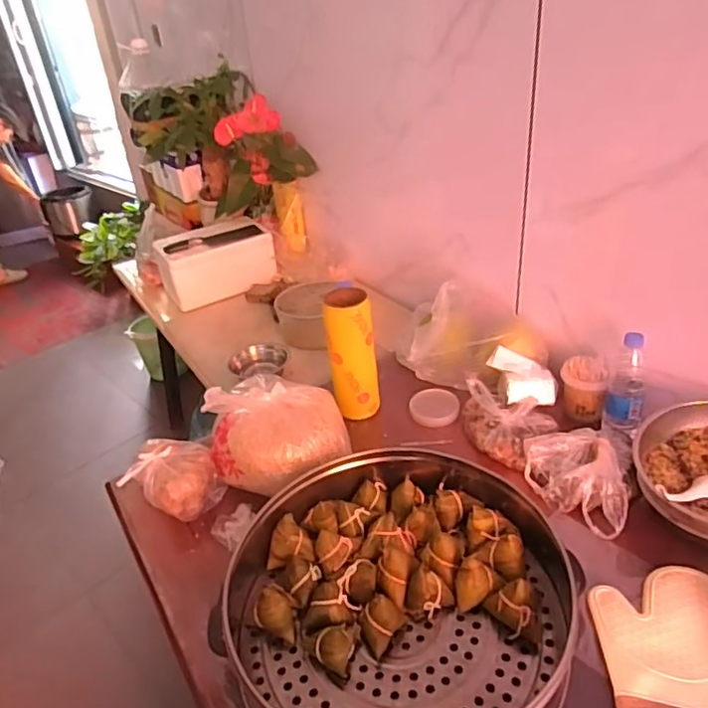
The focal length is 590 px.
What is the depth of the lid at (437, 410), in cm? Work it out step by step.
Opposite edges: (408, 407), (460, 407)
Real span ~ 11.0 cm
Apparent span = 460 - 408 = 52 px
Depth = focal length * real span / apparent span = 590 * 11.0 / 52 = 124.8 cm
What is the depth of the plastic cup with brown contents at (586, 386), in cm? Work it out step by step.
Opposite edges: (584, 355), (584, 425)
Real span ~ 14.1 cm
Apparent span = 425 - 355 = 70 px
Depth = focal length * real span / apparent span = 590 * 14.1 / 70 = 118.8 cm
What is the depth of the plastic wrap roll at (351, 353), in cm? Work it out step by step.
Opposite edges: (344, 286), (360, 421)
Real span ~ 27.9 cm
Apparent span = sqrt((360 - 344)**2 + (421 - 286)**2) = 136 px
Depth = focal length * real span / apparent span = 590 * 27.9 / 136 = 121.0 cm
